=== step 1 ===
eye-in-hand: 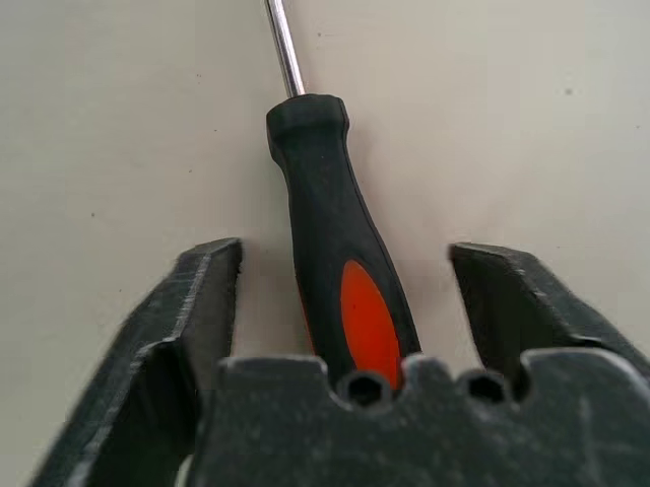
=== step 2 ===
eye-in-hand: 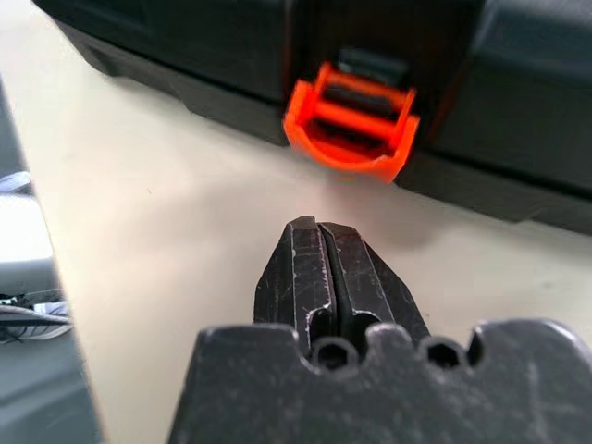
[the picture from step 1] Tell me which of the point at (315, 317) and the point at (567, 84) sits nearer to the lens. Looks like the point at (315, 317).
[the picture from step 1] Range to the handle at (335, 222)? About 0.092 m.
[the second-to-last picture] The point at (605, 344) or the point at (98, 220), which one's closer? The closer one is the point at (605, 344).
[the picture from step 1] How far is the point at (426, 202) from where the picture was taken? The depth is 0.111 m.
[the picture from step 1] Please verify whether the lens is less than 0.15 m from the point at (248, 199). Yep
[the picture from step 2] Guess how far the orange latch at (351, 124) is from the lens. It's 0.088 m away.
